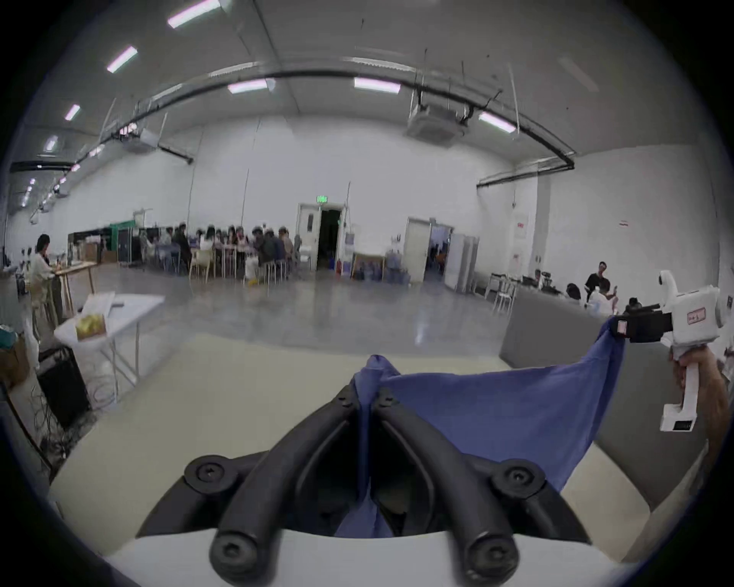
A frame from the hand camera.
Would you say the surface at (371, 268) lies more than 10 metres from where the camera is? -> no
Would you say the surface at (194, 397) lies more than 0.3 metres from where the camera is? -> yes
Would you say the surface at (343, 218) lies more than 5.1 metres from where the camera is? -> yes
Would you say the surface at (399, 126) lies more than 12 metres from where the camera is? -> no
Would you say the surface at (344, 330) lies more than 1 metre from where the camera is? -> yes
